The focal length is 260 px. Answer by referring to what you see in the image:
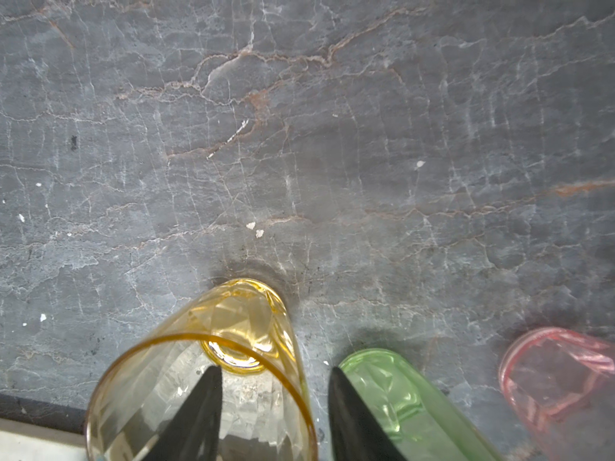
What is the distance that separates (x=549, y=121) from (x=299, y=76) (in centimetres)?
14.7

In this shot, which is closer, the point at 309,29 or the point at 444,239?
the point at 309,29

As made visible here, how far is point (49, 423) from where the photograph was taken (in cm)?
17.9

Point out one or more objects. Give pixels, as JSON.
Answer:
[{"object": "green glass", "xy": [400, 398]}]

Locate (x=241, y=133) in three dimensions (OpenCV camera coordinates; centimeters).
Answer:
(-4.2, -5.7, 15.9)

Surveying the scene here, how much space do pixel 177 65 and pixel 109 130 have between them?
0.194 ft

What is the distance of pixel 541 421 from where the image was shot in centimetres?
19.4

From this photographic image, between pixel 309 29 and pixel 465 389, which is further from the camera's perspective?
pixel 465 389

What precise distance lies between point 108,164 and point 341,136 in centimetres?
15.2

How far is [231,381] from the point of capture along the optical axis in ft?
0.56

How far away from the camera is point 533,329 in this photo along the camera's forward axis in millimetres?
186

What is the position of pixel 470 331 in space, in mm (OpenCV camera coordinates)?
(106, 62, 184)

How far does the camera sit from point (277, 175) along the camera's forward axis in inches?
6.42

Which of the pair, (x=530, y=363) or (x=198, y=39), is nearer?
(x=198, y=39)

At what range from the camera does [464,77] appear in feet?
0.53

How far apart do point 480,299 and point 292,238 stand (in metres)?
0.13

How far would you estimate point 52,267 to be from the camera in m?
0.16

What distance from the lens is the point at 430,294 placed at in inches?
7.05
